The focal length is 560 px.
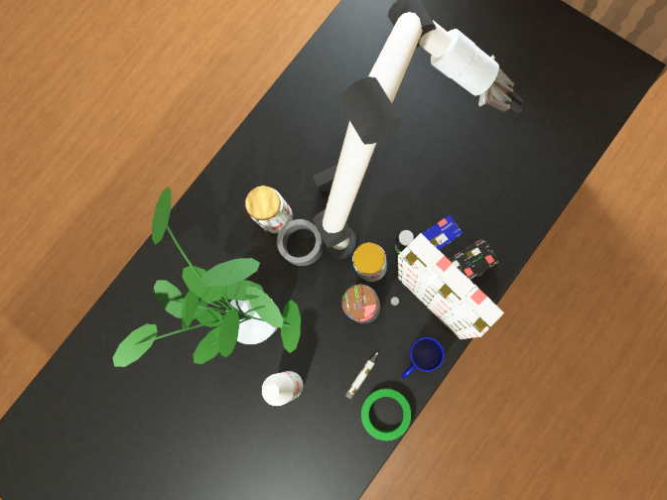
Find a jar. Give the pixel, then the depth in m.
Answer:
(268,208), 1.195 m

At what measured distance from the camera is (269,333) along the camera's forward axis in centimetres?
118.3

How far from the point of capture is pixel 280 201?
120.5cm

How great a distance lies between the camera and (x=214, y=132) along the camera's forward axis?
2254mm

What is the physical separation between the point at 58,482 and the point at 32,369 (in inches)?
40.36

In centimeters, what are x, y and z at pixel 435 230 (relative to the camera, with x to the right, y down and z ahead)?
(23.7, -4.5, 128.1)

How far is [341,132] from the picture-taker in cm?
135.1

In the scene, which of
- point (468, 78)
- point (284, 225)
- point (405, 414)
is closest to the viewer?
point (468, 78)

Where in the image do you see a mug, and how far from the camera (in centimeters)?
(425, 355), 123.2 centimeters

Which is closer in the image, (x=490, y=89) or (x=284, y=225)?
(x=490, y=89)

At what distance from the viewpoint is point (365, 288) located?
113.0 cm

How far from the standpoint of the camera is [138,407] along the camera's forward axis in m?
1.292

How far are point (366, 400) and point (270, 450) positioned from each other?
0.793ft

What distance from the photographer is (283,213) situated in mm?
1233

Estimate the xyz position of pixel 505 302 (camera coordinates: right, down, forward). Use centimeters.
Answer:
(63.4, 19.2, 200.6)

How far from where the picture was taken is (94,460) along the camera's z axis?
4.208ft

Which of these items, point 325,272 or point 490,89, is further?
point 325,272

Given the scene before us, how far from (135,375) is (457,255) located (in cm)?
77.6

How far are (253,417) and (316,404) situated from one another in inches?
5.60
